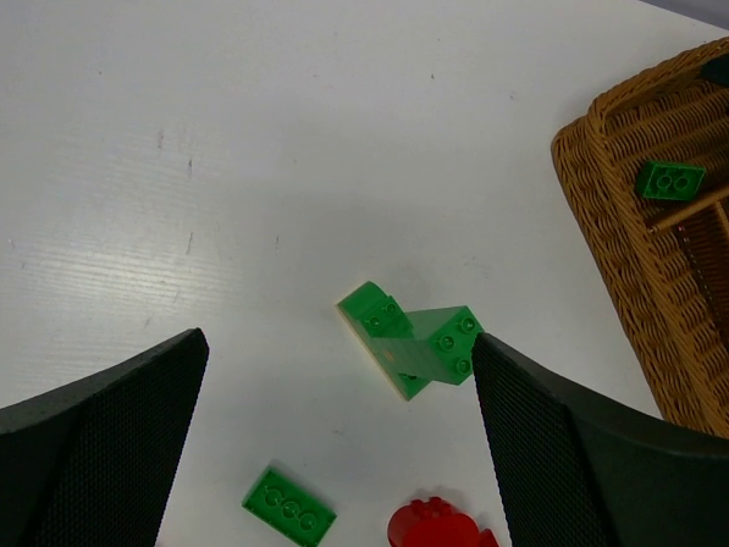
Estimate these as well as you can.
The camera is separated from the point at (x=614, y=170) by 395 mm.
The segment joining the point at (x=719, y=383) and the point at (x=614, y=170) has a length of 255 mm.
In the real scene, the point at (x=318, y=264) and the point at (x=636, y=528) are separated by 322 mm, point to point.
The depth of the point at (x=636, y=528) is 64 mm.
